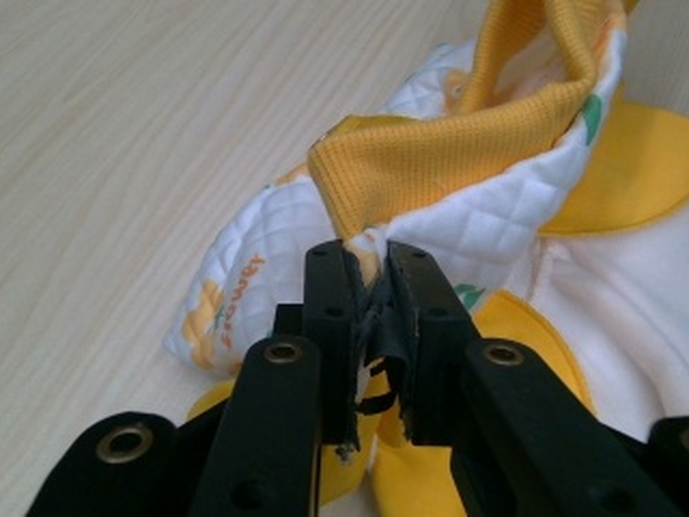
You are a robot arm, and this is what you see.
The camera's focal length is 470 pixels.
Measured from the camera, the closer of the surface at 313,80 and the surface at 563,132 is the surface at 563,132.
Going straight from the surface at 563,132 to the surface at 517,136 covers 11 millimeters.
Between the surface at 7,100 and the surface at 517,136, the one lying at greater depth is the surface at 7,100.
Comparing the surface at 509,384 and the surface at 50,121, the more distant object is the surface at 50,121.
